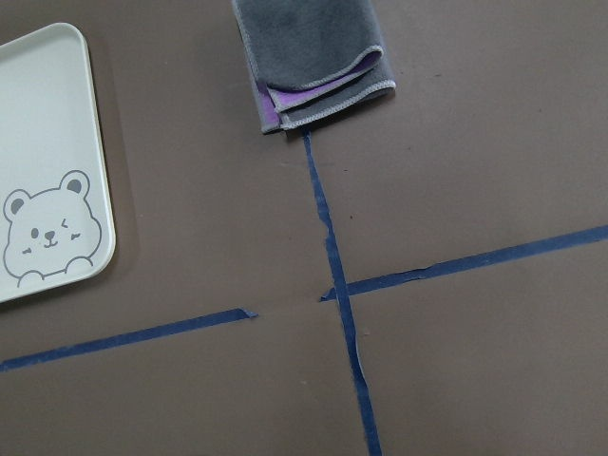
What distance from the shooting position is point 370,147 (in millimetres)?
370

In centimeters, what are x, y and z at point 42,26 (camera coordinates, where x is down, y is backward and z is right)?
(-21.6, -47.2, -28.4)

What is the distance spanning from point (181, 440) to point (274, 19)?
1.225 feet

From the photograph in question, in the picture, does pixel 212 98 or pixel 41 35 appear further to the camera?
pixel 41 35

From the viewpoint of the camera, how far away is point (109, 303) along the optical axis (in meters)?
0.41

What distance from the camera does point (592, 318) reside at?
1.035 feet

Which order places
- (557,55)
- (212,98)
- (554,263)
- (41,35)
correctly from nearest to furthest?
(554,263)
(557,55)
(212,98)
(41,35)

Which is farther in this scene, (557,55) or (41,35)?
(41,35)

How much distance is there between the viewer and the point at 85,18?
460 millimetres

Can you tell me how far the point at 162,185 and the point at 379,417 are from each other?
0.28 m

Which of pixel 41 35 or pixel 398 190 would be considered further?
pixel 41 35

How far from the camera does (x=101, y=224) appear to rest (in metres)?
0.42

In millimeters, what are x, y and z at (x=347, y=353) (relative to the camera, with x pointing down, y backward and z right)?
(102, -351, 34)

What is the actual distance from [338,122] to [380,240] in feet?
0.36

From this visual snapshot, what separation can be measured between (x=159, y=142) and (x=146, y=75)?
0.07 meters

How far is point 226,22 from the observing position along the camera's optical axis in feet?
1.38

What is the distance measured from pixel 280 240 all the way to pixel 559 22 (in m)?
0.29

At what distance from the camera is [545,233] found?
331mm

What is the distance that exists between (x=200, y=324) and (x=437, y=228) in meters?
0.22

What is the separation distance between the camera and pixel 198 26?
0.43 metres

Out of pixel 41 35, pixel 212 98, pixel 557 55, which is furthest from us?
pixel 41 35

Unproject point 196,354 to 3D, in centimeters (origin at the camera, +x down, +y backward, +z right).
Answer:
(11.1, -37.9, -9.4)

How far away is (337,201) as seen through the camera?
370 mm
